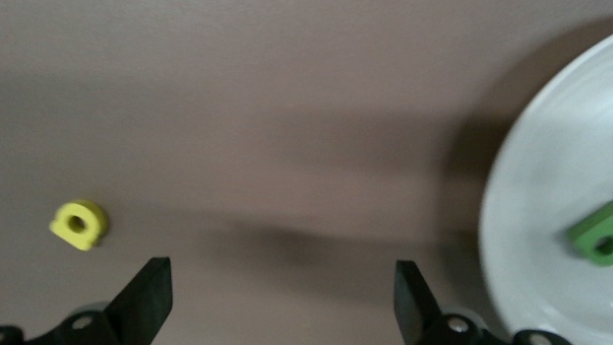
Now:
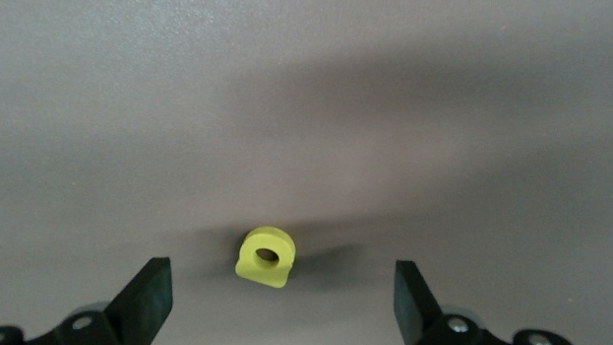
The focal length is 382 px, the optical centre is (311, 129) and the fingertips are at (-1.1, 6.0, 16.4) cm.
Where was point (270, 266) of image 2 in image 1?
[80, 231]
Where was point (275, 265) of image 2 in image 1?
[83, 232]
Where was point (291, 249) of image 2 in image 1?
[98, 221]
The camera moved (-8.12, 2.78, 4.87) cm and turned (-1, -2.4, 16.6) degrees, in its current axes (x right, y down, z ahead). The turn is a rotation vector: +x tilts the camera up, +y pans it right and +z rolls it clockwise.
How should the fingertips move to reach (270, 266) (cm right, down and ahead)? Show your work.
Same point in image 1: (80, 231)
Lens distortion: small
Corrected for the turn = (80, 231) rotated by (1, 2.4, -16.6) degrees = (139, 279)
Shift in x = 139 - 270 = -131 px
Pixels from centre = 139 - 311 = -172 px
Depth = (focal length * move right - pixels from centre * move ahead) / shift = (382 * (-8.12) - (-172) * 4.87) / (-131) = (-3101.84 - (-837.64)) / (-131) = -2264.2 / (-131) = 17.3 cm
Right of the camera = (x - centre x) * depth / focal length = (270 - 311) * 17.3 / 382 = -1.9 cm
Down from the camera = (y - centre y) * depth / focal length = (266 - 129) * 17.3 / 382 = 6.2 cm
From the fingertips = (right, down, depth) - fingertips = (-1.9, 6.2, 17.3) - (-1.1, 6.0, 16.4) = (-0.8, 0.2, 0.9) cm
Between the fingers? maybe
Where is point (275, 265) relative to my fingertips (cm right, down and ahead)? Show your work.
Same point in image 1: (83, 232)
Lens distortion: small
Corrected for the turn = (83, 232) rotated by (1, 2.4, -16.6) degrees = (142, 280)
Shift in x = 142 - 275 = -133 px
Pixels from centre = 142 - 311 = -169 px
Depth = (focal length * move right - pixels from centre * move ahead) / shift = (382 * (-8.12) - (-169) * 4.87) / (-133) = (-3101.84 - (-823.03)) / (-133) = -2278.81 / (-133) = 17.1 cm
Right of the camera = (x - centre x) * depth / focal length = (275 - 311) * 17.1 / 382 = -1.6 cm
Down from the camera = (y - centre y) * depth / focal length = (265 - 129) * 17.1 / 382 = 6.1 cm
From the fingertips = (right, down, depth) - fingertips = (-1.6, 6.1, 17.1) - (-1.1, 6.0, 16.4) = (-0.5, 0.1, 0.7) cm
Between the fingers? maybe
